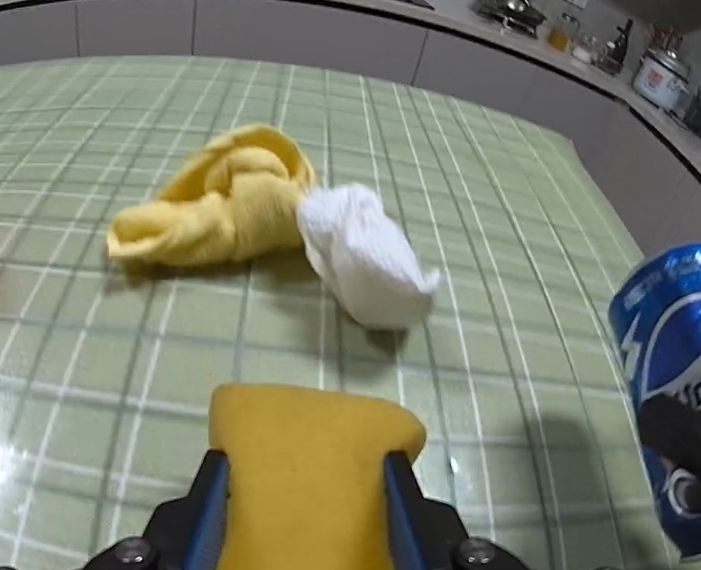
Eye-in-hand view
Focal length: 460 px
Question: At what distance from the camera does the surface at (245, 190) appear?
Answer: approximately 22.6 centimetres

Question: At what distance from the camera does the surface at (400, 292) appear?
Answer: approximately 21.0 centimetres

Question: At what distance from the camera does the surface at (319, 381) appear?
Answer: approximately 21.1 centimetres

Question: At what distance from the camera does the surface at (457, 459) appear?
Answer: approximately 19.9 centimetres

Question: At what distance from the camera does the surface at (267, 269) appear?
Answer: approximately 25.3 centimetres

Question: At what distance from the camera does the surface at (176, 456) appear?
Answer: approximately 16.7 centimetres

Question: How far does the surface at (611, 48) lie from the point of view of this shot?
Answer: approximately 168.5 centimetres

